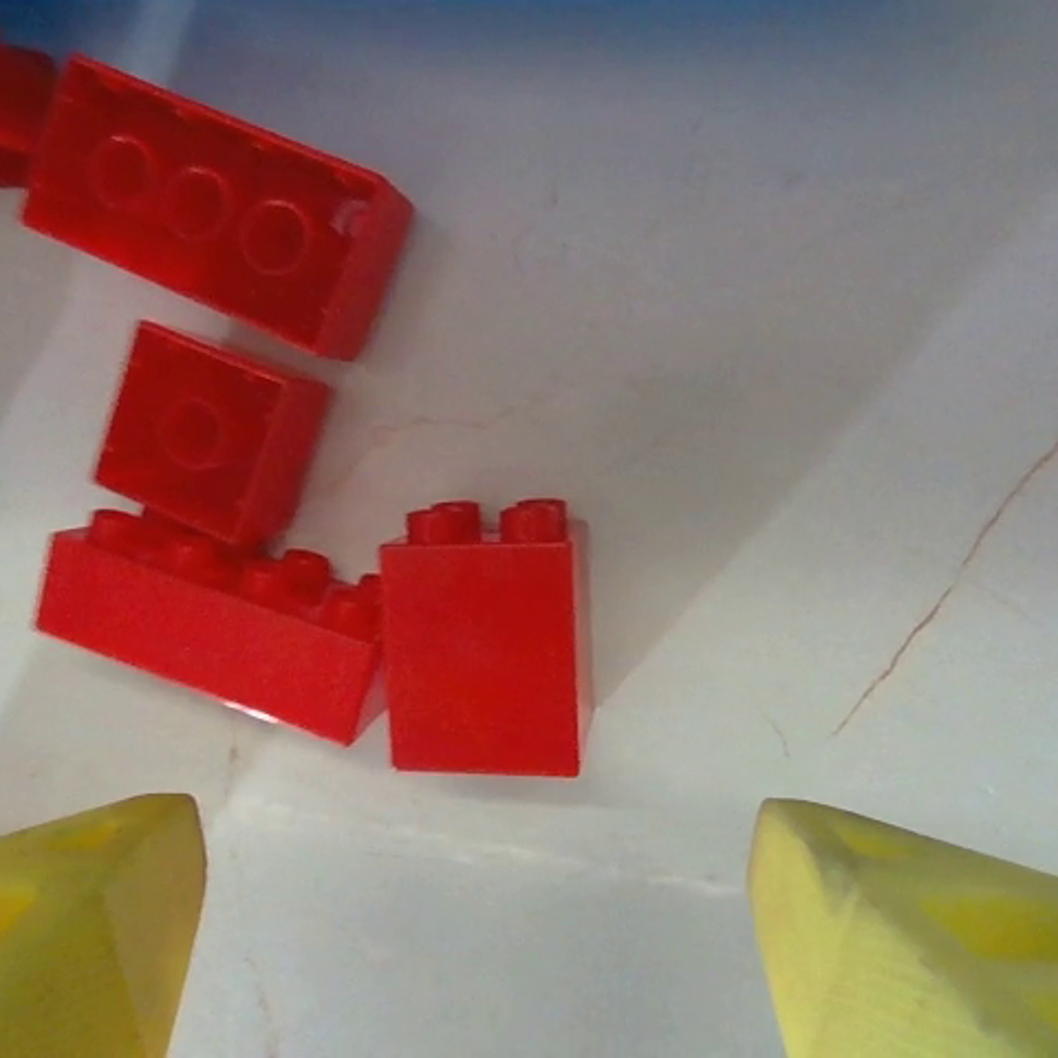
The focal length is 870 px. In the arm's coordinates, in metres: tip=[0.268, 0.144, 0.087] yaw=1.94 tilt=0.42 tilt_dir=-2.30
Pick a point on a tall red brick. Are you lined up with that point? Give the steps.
Tall red brick: pixel (483, 640)
Where the gripper would land: (534, 713)
Gap right in the image ≈ -0.008 m
Gap up in the image ≈ 0.012 m
Image right, in the arm's axes = (cos(yaw), sin(yaw)) = (cos(1.94), sin(1.94)) = (-0.361, 0.933)
Image up, in the arm's axes = (-sin(yaw), cos(yaw)) = (-0.933, -0.361)
Move = gap right × image right + gap up × image up = -0.008 × (-0.361, 0.933) + 0.012 × (-0.933, -0.361) = (-0.008, -0.012) m
New position = tip + move = (0.268, 0.144) + (-0.008, -0.012) = (0.260, 0.132) m
Length of the move = √((-0.008)² + (-0.012)²) = 0.014 m
Lined up (within 0.02 m)? 0.014 < 0.02, so yes
